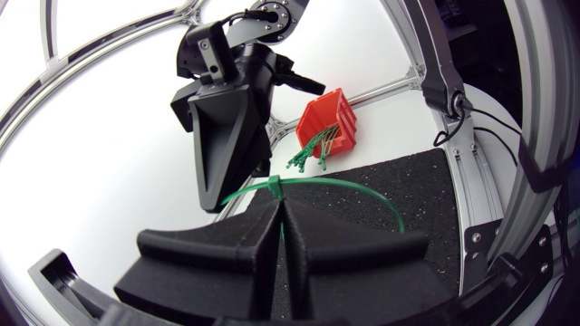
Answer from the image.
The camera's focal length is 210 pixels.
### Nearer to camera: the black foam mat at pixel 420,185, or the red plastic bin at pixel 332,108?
Closer: the black foam mat

